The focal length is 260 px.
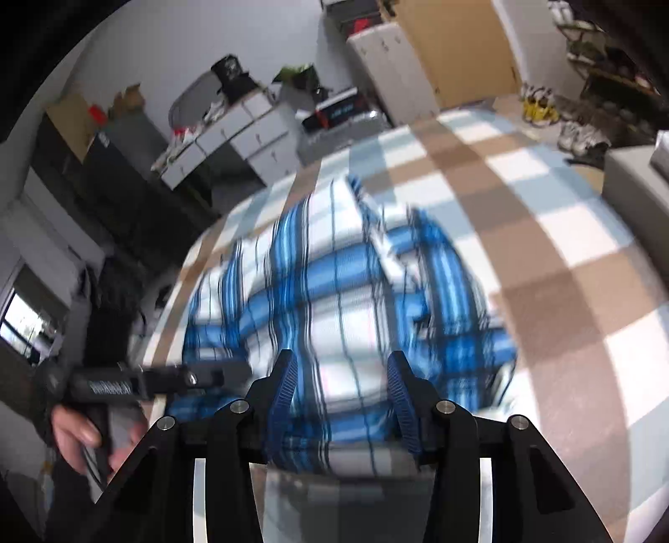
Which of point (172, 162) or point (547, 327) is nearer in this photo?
point (547, 327)

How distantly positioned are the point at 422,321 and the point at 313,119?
4.309 feet

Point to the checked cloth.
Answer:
[565, 258]

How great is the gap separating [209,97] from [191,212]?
0.86 metres

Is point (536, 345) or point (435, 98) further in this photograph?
point (435, 98)

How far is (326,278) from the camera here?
171 mm

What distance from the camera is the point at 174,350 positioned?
1.004 ft

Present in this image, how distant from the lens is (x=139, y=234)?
68.00 inches

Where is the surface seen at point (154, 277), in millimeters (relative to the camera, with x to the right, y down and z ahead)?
(-1982, -133, 2200)

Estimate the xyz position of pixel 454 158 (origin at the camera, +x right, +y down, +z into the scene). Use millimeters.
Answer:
(137, -160, 263)

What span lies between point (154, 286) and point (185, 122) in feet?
5.69

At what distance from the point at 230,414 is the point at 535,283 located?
181 mm

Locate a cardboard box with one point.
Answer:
[456,49]

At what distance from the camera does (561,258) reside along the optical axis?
132 millimetres

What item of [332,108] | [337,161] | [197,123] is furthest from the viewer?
[197,123]

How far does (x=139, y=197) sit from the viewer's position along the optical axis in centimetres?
141.9

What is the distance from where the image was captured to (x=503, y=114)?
1016mm

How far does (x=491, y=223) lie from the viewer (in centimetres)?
18.1

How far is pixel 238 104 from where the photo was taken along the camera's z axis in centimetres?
108.9
